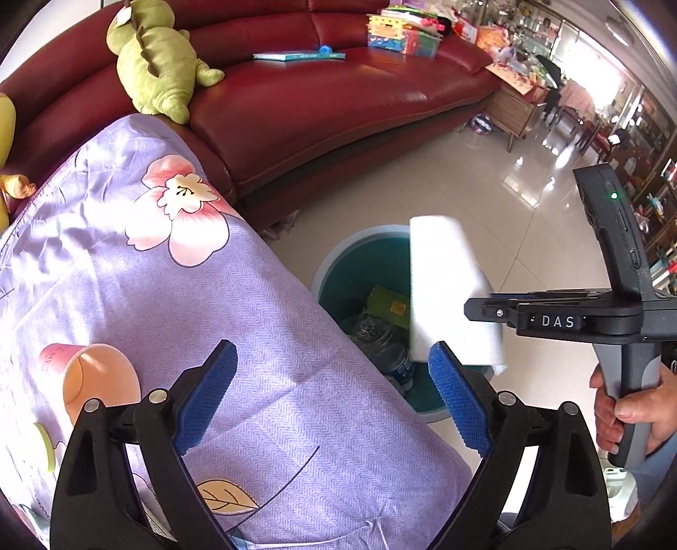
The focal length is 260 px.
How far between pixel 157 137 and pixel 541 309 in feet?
1.418

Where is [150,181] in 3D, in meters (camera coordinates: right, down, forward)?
(-0.190, -0.100, 0.215)

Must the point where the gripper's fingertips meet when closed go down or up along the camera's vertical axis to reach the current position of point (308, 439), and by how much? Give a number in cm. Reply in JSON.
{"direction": "down", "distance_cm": 6.9}

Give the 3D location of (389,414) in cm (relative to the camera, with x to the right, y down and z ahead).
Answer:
(4.0, 9.4, 15.4)

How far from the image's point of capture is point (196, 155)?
391mm

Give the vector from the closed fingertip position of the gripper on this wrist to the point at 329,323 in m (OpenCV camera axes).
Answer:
(0.000, 0.001, 0.062)

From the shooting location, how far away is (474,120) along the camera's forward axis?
1.318m

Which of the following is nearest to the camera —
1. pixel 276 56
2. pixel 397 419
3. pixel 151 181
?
pixel 397 419

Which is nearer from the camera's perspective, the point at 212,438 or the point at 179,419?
the point at 179,419

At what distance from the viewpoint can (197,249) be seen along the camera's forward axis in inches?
7.87

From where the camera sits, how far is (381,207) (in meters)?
0.911

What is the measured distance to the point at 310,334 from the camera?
177mm

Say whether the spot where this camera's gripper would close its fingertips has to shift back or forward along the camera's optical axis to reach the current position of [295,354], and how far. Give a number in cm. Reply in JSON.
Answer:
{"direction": "forward", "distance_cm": 3.4}

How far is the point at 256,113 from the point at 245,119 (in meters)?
0.031

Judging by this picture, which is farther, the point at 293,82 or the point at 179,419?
the point at 293,82

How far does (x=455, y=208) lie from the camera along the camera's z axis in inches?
37.80

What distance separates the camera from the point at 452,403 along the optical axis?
0.082 m

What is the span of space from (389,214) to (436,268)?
0.731 metres

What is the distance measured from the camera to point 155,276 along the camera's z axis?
0.187 m

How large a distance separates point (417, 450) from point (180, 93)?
75.5 centimetres

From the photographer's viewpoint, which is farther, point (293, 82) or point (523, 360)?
point (523, 360)

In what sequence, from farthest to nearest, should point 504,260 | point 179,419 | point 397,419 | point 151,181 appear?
point 504,260
point 151,181
point 397,419
point 179,419

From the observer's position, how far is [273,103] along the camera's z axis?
0.488 meters

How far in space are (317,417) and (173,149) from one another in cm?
33.6

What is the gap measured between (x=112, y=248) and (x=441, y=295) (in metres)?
0.316

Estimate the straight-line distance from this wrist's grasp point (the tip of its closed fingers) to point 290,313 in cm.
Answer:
5.6

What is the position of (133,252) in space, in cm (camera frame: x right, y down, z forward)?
(-18.5, -2.1, 19.3)
